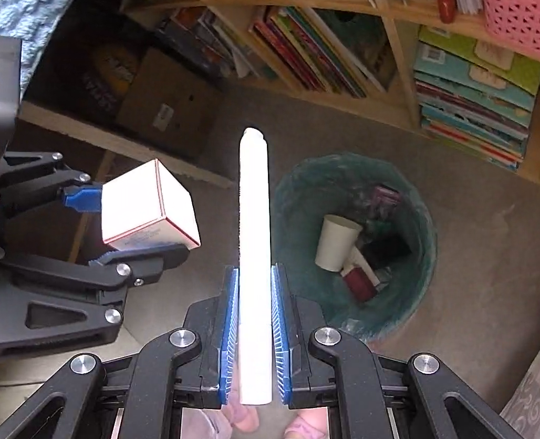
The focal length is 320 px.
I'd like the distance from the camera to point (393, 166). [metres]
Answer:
0.366 metres
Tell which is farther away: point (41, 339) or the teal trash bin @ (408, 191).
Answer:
the teal trash bin @ (408, 191)
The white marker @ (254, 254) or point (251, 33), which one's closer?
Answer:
the white marker @ (254, 254)
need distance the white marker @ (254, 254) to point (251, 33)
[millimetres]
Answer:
519 millimetres
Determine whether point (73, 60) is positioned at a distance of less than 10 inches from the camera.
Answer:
no
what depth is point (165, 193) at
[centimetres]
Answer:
16.4 centimetres
